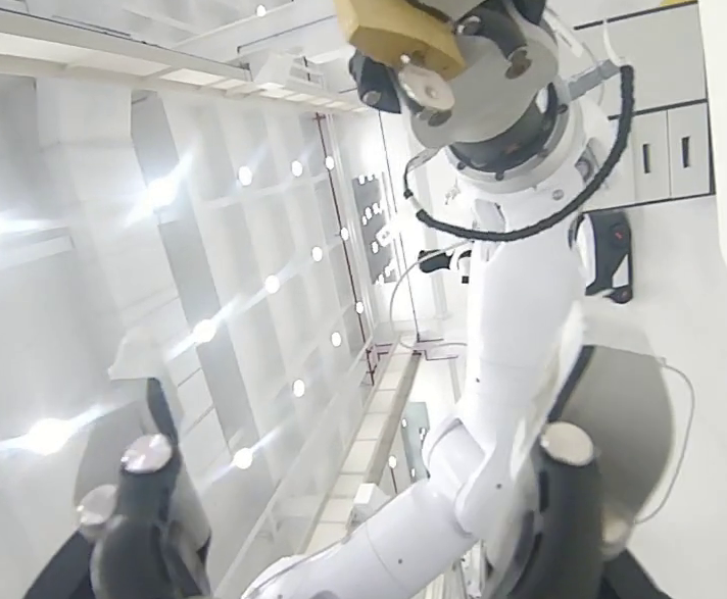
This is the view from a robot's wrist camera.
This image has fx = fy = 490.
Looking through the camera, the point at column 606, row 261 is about 9.8 ft away.
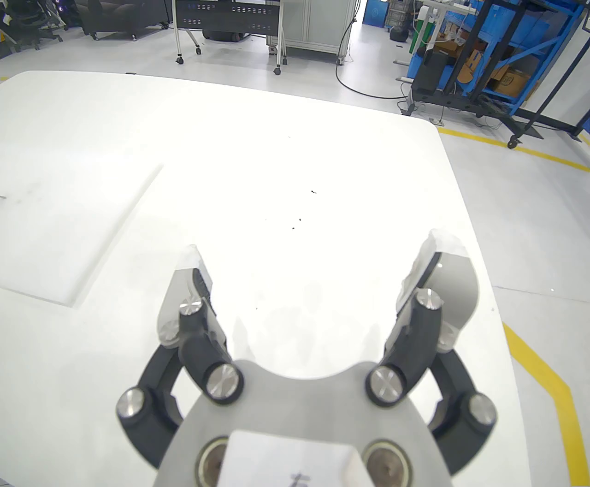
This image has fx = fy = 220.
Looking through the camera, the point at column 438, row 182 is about 1.1 ft away.
